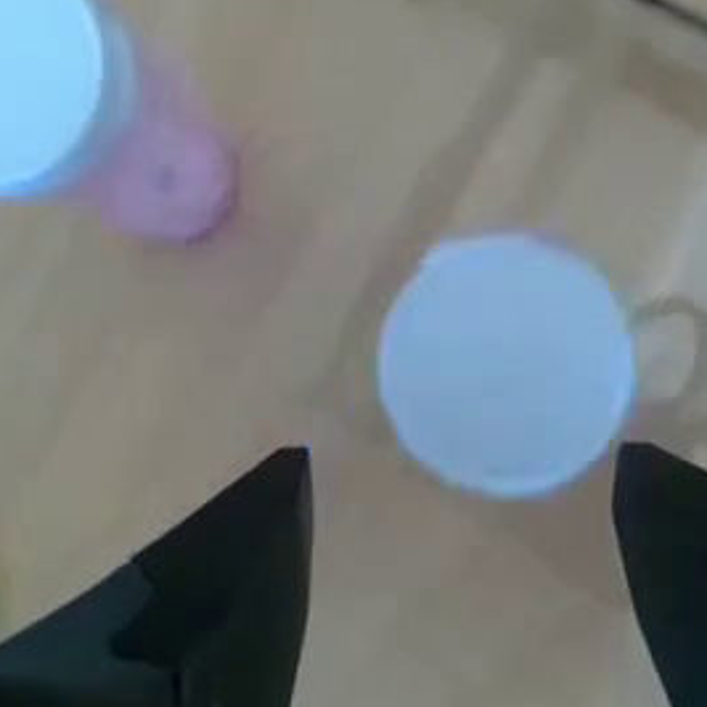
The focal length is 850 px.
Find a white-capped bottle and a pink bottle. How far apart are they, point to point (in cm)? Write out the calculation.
White-capped bottle: pixel (507, 366), depth ≈ 8.4 cm
Pink bottle: pixel (17, 83), depth ≈ 9.2 cm
Gap in the image plane ≈ 6.0 cm
Depth gap = 9.2 − 8.4 = 0.8 cm
Straight-line distance = √(gap in the image plane² + depth gap²) = √(6.0² + 0.8²) = 6.1 cm
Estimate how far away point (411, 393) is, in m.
0.09
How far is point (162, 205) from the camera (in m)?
0.13
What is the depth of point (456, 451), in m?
0.09
